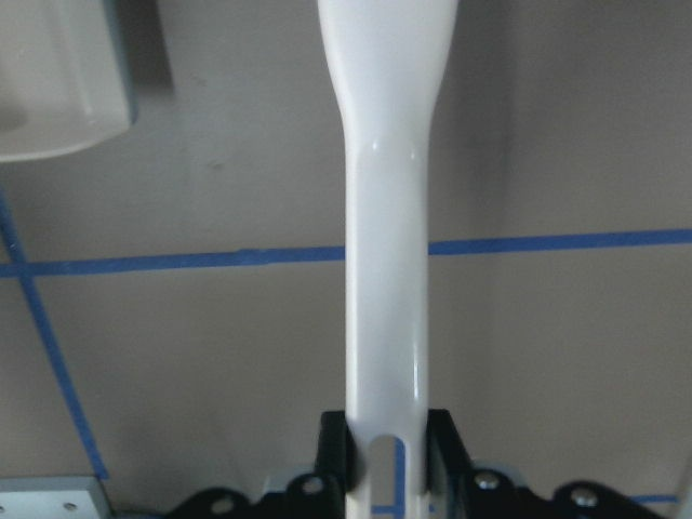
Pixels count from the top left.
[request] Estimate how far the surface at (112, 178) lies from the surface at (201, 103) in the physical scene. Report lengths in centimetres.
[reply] 7.2
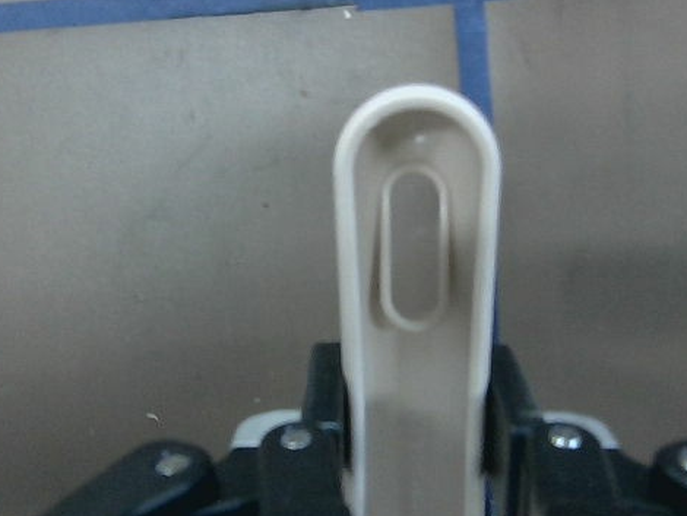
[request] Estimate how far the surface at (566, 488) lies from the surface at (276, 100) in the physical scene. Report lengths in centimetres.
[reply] 17.4
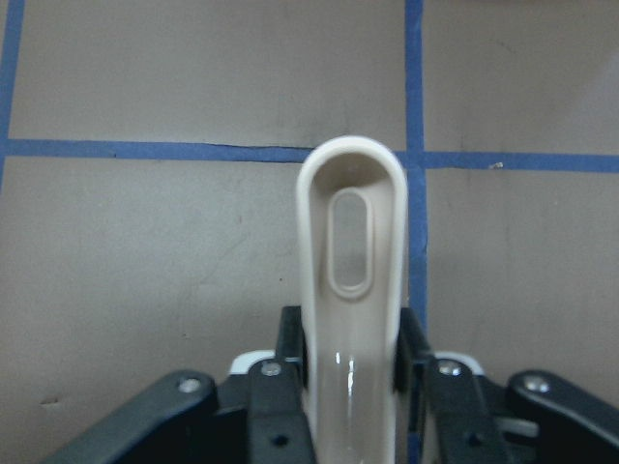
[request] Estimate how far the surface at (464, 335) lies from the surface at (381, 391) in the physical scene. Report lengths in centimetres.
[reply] 10.7
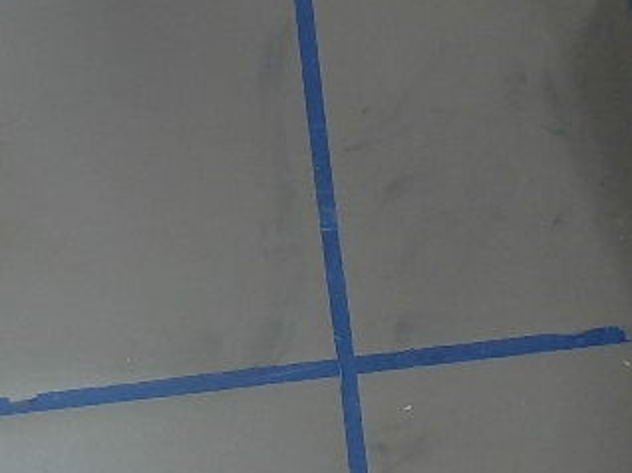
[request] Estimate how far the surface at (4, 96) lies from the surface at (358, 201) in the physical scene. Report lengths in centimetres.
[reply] 20.4
